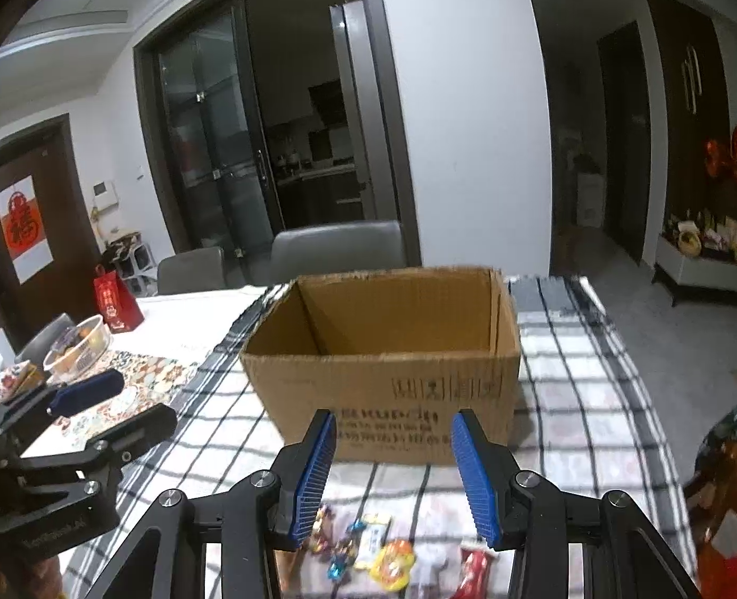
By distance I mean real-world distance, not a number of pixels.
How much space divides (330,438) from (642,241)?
9.578ft

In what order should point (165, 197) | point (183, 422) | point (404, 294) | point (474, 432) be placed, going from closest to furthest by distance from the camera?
point (474, 432) < point (404, 294) < point (183, 422) < point (165, 197)

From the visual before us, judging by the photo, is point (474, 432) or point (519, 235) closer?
point (474, 432)

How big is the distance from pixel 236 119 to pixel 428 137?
1.032 m

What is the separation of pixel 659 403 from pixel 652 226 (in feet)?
5.165

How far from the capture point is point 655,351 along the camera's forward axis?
118.9cm

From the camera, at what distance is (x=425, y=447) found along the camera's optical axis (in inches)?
10.73

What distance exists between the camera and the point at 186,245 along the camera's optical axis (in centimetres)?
192.2

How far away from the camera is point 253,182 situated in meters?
1.628

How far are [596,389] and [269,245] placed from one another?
176.8cm

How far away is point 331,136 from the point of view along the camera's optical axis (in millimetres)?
3472

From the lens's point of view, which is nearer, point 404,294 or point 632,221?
point 404,294

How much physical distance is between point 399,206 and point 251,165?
0.852 metres

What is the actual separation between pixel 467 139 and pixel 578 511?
1.341 metres

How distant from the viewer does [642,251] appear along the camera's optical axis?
193.7 cm

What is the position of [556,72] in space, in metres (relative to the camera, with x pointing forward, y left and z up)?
(2.389, -1.897, 2.497)

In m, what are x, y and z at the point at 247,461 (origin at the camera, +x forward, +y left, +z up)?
(0.337, 0.149, -0.190)

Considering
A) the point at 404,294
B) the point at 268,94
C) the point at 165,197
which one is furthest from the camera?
the point at 268,94

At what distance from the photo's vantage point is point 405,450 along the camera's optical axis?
281 millimetres

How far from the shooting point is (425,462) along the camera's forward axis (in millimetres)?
289

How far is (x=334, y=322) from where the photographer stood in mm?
399

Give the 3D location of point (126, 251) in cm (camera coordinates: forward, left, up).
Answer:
(173.8, 164.6, 36.9)

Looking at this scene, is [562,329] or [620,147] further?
[620,147]
